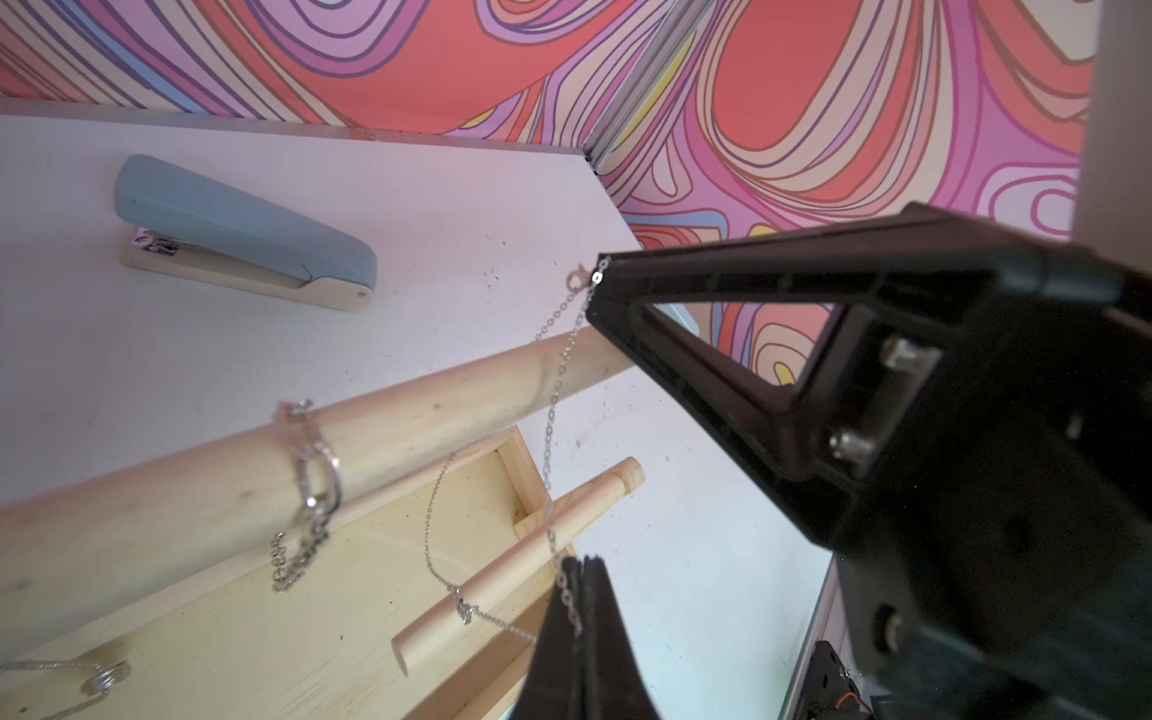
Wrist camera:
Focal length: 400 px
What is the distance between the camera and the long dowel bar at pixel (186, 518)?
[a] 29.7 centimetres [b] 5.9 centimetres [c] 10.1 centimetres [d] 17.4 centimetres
b
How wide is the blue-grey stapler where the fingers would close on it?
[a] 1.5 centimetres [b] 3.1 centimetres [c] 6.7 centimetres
c
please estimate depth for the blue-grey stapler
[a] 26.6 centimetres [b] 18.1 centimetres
a
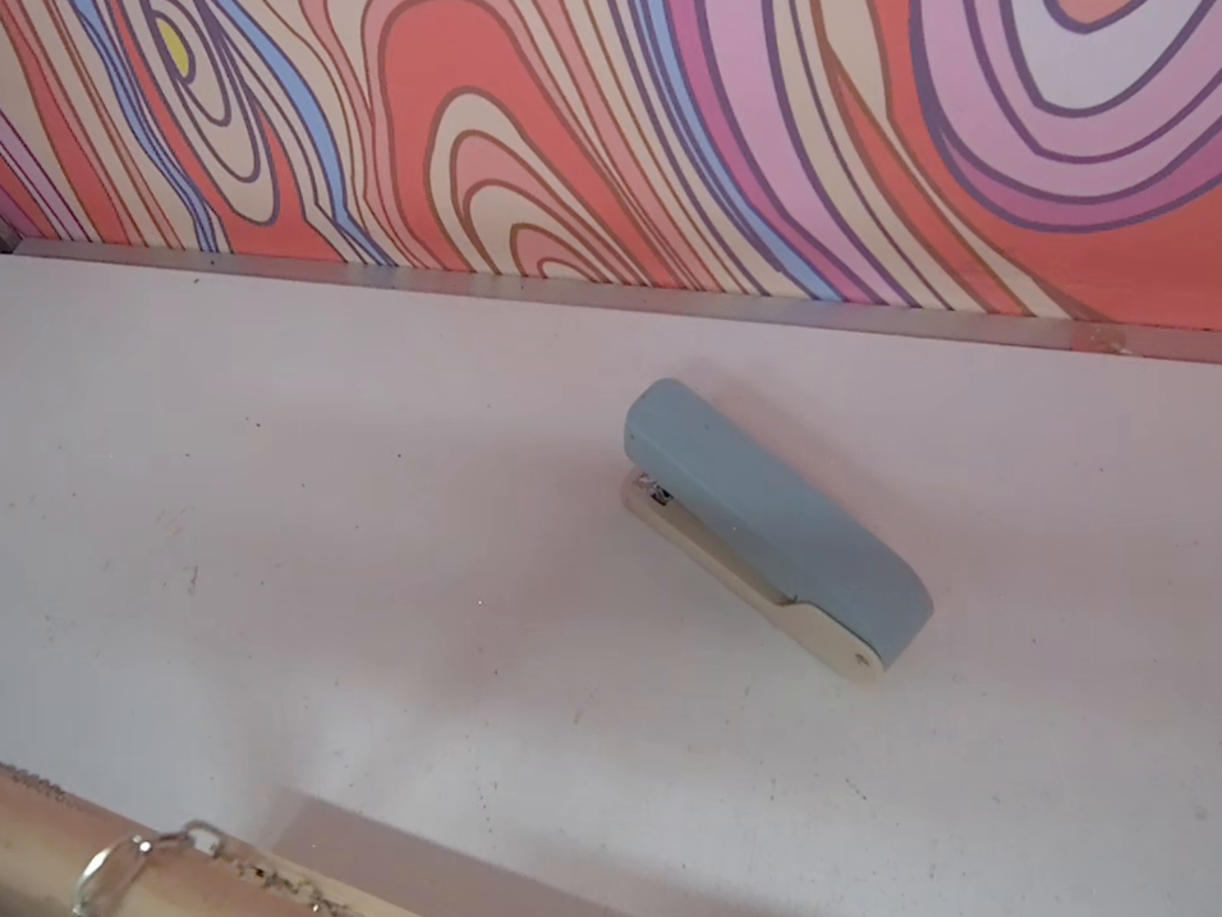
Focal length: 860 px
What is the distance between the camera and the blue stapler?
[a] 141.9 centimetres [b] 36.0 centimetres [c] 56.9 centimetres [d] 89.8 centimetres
b
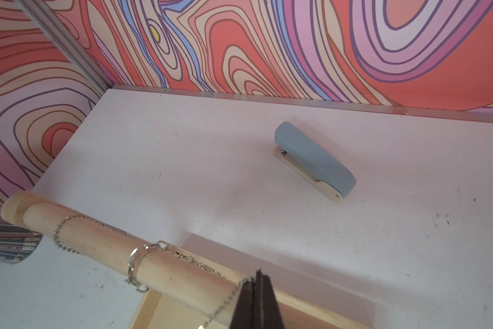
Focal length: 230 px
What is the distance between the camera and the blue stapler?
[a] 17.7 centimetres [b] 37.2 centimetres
b
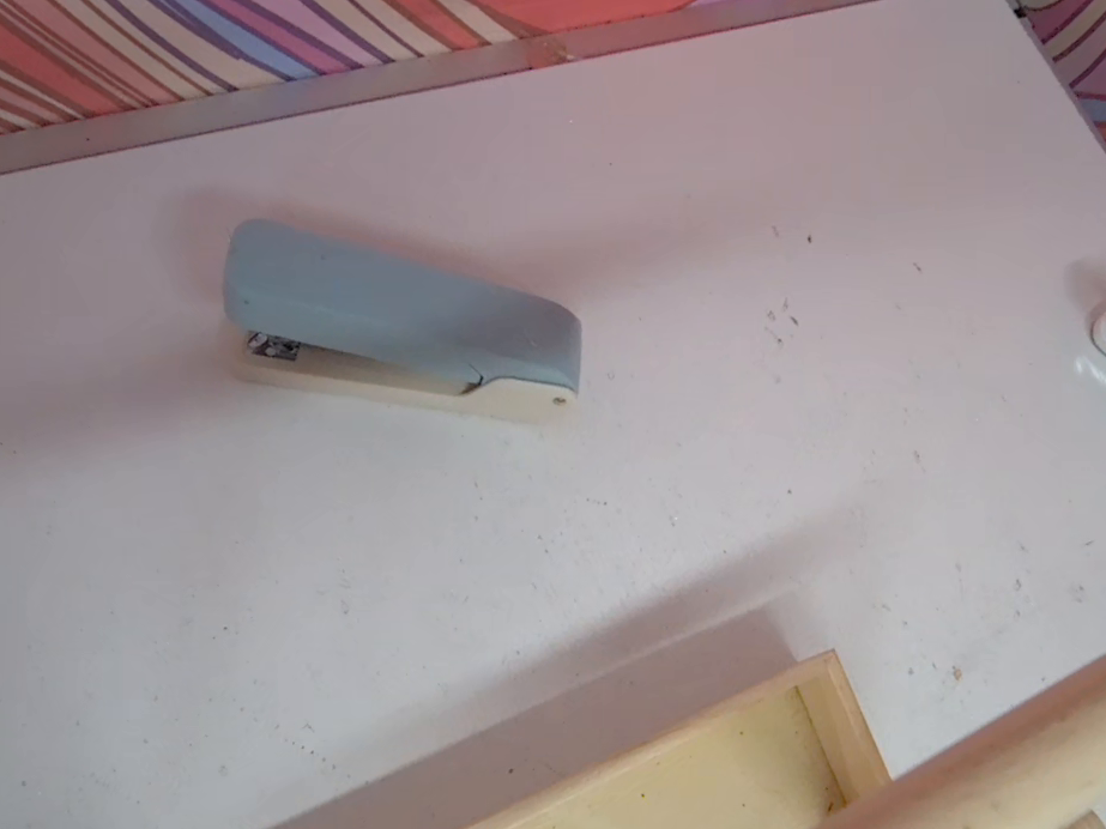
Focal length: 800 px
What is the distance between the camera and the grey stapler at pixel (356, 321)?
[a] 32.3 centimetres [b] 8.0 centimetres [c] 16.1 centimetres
a
